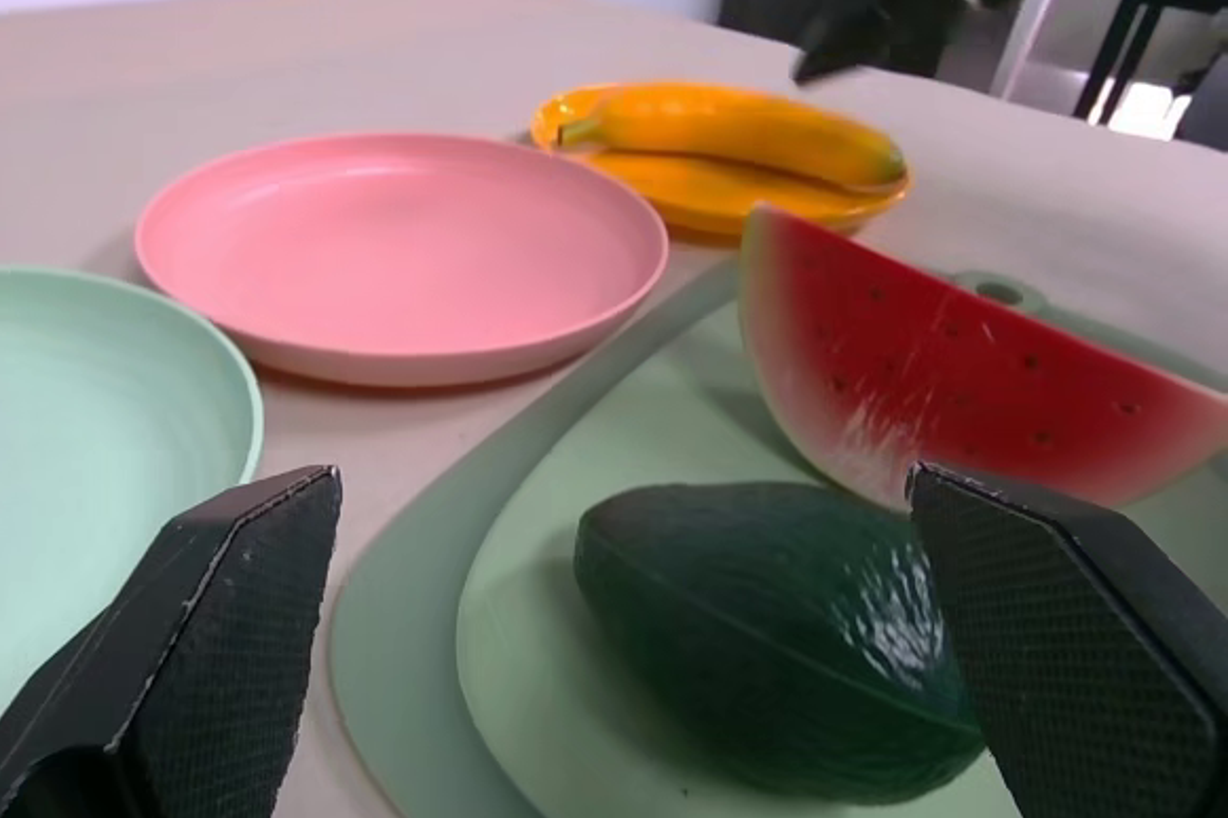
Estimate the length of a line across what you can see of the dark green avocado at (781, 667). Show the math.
True size ~ 5.6 cm
Endpoints: (725, 484), (822, 797)
Size in pixels = sqrt((822 - 725)**2 + (797 - 484)**2) = 328 px
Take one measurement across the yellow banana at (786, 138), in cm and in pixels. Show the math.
True size ~ 15.8 cm
Endpoints: (594, 110), (901, 155)
Size in pixels = sqrt((901 - 594)**2 + (155 - 110)**2) = 310 px
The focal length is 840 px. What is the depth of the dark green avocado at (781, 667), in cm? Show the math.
Depth = focal length * true size / size in pixels = 840 * 5.6 / 328 = 14.3 cm
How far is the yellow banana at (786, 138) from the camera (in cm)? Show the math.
Depth = focal length * true size / size in pixels = 840 * 15.8 / 310 = 42.8 cm
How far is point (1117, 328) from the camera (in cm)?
33.7
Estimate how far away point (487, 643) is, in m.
0.178
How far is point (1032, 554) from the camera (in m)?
0.076
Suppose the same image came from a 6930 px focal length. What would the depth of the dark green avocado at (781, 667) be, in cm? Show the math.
Depth = focal length * true size / size in pixels = 6930 * 5.6 / 328 = 118.3 cm
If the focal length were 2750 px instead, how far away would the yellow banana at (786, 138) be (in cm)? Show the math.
Depth = focal length * true size / size in pixels = 2750 * 15.8 / 310 = 140.2 cm
